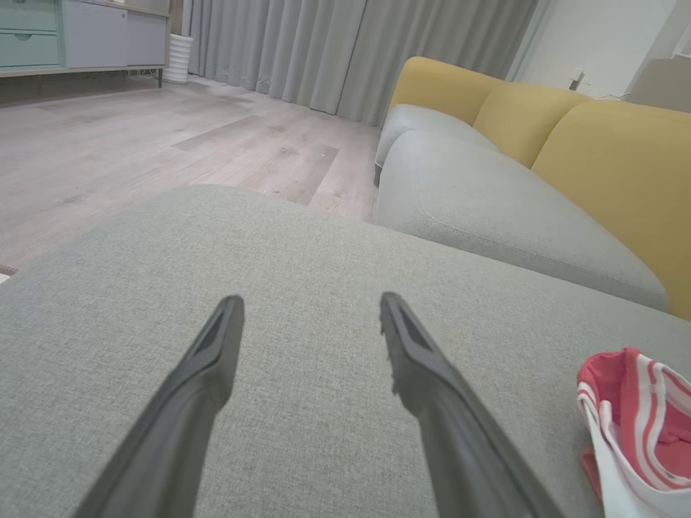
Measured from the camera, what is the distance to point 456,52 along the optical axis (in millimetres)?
3467

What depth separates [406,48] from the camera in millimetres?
3472

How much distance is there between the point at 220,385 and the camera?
7.7 centimetres

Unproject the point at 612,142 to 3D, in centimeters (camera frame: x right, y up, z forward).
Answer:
(84.8, 37.3, 119.5)

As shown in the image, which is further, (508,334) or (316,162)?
(316,162)

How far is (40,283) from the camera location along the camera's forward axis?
0.250 metres

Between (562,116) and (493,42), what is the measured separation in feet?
7.549

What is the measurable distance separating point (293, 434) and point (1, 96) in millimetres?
2463

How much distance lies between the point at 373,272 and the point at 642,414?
0.228 meters

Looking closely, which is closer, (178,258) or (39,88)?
(178,258)

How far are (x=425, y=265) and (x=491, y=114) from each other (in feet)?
7.881

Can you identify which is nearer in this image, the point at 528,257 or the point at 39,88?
the point at 528,257

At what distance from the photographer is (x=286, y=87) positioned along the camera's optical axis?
3657mm

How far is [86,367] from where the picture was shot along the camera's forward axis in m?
0.196

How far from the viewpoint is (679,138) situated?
0.944 metres

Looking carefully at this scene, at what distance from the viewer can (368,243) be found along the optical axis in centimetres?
43.4

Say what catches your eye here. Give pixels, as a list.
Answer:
- garment [663,432]

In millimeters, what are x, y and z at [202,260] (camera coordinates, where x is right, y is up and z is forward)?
(-132, -1, 314)
